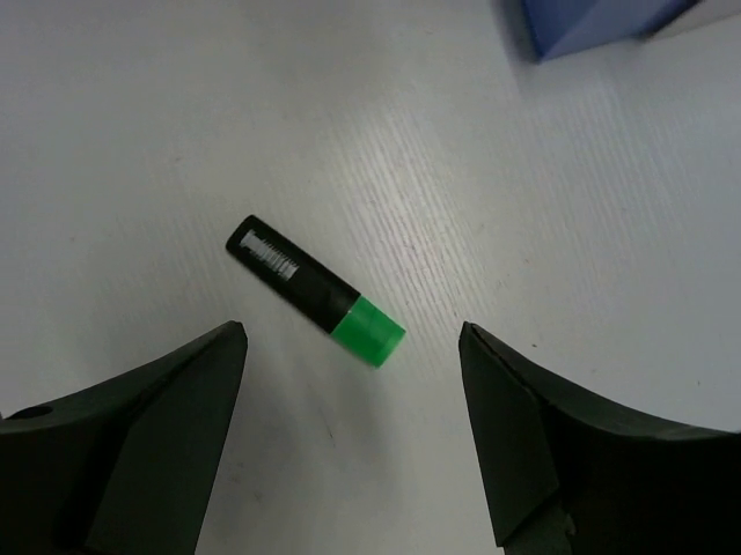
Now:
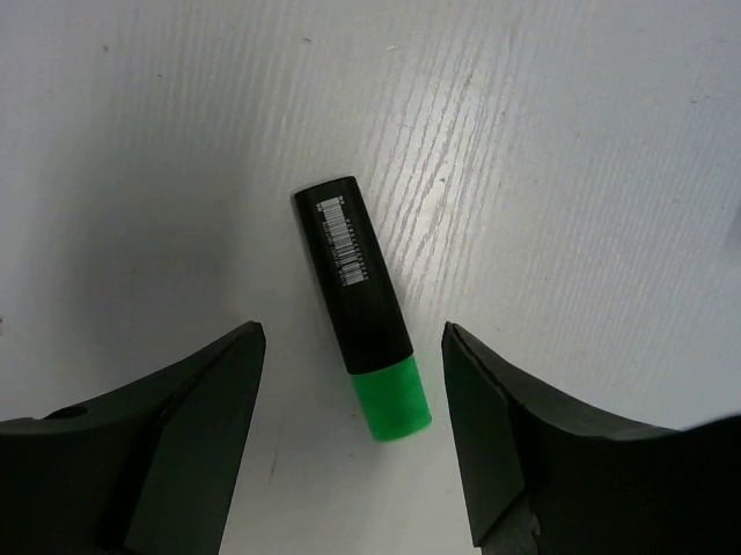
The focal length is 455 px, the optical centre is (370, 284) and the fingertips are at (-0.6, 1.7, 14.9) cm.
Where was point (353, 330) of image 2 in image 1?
[311, 304]
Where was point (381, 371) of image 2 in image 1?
[344, 320]
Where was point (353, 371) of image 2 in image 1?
[329, 331]
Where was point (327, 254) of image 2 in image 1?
[264, 268]
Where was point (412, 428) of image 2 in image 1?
[390, 346]
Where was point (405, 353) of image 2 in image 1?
[353, 299]
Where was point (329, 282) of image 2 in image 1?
[278, 285]
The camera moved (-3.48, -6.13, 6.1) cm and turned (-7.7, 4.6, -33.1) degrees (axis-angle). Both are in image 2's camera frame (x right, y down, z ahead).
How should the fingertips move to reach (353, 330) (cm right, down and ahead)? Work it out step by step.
Match in image 1: (311, 304)
Lens distortion: small
Corrected for the turn = (311, 304) rotated by (7.7, -4.6, 33.1) degrees = (291, 199)
Disparity in y = 199 − 330 = -131 px
Pixels from centre = 199 − 284 = -85 px
Depth = (focal length × move down − pixels from centre × move ahead) ÷ disparity = (455 × (-6.13) − (-85) × 6.1) ÷ (-131) = (-2789.15 − (-518.5)) ÷ (-131) = -2270.65 ÷ (-131) = 17.3 cm
Right of the camera = (x − centre x) × depth ÷ focal length = (353 − 370) × 17.3 ÷ 455 = -0.6 cm
Down from the camera = (y − centre y) × depth ÷ focal length = (330 − 284) × 17.3 ÷ 455 = 1.7 cm
From the fingertips = (right, down, depth) − fingertips = (-0.6, 1.7, 17.3) − (-0.6, 1.7, 14.9) = (0.0, 0.0, 2.4) cm
Is that point where the fingertips would close? no
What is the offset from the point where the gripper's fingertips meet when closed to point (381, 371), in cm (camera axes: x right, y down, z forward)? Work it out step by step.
Match in image 1: (344, 320)
Lens distortion: small
Corrected for the turn = (344, 320) rotated by (7.7, -4.6, 33.1) degrees = (311, 232)
Disparity in y = 232 − 371 = -139 px
Pixels from centre = 232 − 284 = -52 px
Depth = (focal length × move down − pixels from centre × move ahead) ÷ disparity = (455 × (-6.13) − (-52) × 6.1) ÷ (-139) = (-2789.15 − (-317.2)) ÷ (-139) = -2471.95 ÷ (-139) = 17.8 cm
Right of the camera = (x − centre x) × depth ÷ focal length = (381 − 370) × 17.8 ÷ 455 = 0.4 cm
Down from the camera = (y − centre y) × depth ÷ focal length = (371 − 284) × 17.8 ÷ 455 = 3.4 cm
From the fingertips = (right, down, depth) − fingertips = (0.4, 3.4, 17.8) − (-0.6, 1.7, 14.9) = (1.0, 1.7, 2.9) cm
Is that point where the fingertips would close? no
